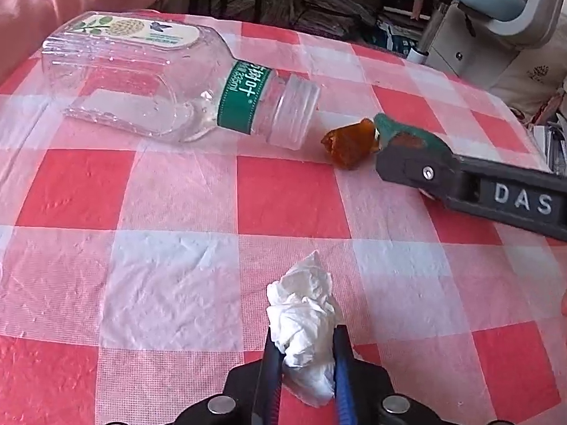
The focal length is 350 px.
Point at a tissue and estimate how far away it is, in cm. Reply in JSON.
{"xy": [303, 314], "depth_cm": 11.3}
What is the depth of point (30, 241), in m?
0.13
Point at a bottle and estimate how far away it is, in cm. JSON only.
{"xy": [169, 81], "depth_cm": 14.8}
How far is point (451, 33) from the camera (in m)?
0.93
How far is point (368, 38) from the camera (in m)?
1.22
